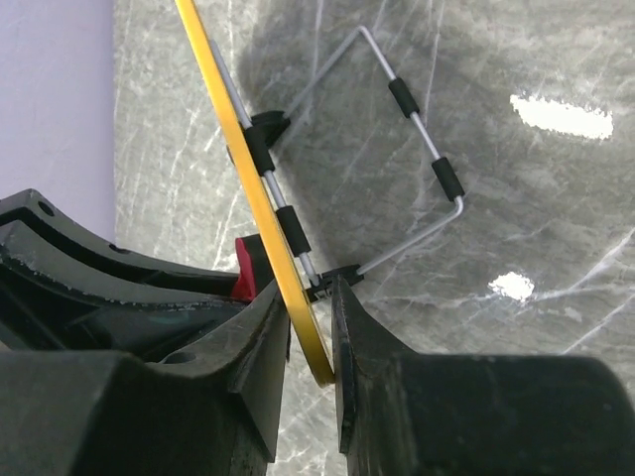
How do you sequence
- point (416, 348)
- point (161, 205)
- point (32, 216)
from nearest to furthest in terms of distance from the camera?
1. point (32, 216)
2. point (416, 348)
3. point (161, 205)

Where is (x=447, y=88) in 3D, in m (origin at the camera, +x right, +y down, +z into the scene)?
(0.075, -0.090, 0.238)

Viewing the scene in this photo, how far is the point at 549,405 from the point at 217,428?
34 millimetres

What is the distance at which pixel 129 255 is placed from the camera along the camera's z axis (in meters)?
0.17

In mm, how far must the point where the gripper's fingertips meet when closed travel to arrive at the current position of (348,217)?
166

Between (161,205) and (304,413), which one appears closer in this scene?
(304,413)

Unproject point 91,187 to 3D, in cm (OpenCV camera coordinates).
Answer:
(-42.2, -8.7, 70.0)

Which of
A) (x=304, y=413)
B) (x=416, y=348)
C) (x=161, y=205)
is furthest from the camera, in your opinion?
(x=161, y=205)

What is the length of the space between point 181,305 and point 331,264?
181mm

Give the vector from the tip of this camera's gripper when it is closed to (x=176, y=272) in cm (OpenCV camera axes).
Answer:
(-6.3, -0.2, 3.0)

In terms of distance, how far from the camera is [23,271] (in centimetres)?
13.1

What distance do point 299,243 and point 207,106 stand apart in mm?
317

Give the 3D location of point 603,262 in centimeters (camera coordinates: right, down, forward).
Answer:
(14.0, 1.3, 19.4)

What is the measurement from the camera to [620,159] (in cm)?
18.3

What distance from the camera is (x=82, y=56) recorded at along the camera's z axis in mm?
609

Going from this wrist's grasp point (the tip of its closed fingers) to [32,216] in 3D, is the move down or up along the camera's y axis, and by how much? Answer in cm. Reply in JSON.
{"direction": "up", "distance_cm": 2.6}

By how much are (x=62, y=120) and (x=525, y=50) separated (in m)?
0.69

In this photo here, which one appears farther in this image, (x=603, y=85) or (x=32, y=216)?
(x=603, y=85)

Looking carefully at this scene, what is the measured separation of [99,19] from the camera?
0.60m

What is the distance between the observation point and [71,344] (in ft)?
0.48

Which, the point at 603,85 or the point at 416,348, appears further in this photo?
the point at 416,348

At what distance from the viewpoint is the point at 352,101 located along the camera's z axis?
0.29 meters

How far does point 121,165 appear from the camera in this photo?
0.66 m

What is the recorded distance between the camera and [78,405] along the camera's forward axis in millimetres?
31

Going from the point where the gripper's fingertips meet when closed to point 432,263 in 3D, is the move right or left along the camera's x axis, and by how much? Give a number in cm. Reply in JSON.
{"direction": "right", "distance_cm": 7.7}

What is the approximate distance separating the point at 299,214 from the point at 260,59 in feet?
0.48

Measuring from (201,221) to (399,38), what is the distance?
12.68 inches
